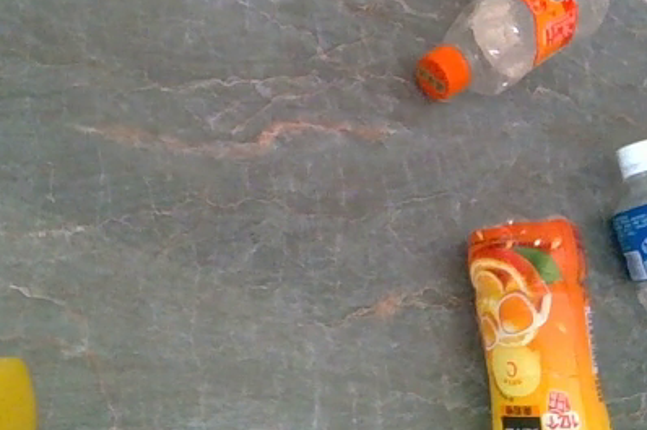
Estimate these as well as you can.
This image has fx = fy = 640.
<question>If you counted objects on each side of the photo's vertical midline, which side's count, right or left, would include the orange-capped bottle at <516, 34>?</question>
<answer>right</answer>
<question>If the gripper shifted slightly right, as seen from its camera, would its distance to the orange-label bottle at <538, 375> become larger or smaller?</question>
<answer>smaller</answer>
